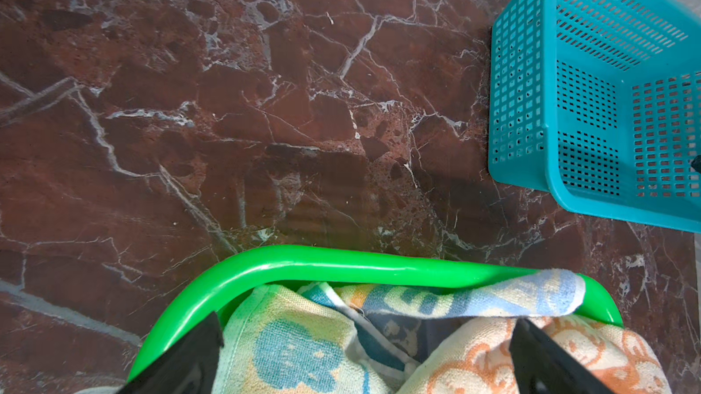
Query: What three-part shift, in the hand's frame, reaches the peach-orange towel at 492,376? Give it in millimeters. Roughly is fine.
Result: right: 87 / down: 117 / forward: 56
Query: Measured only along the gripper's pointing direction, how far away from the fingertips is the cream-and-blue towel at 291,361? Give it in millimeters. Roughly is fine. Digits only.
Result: 63
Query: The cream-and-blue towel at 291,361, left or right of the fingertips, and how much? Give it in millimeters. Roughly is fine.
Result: left: 47
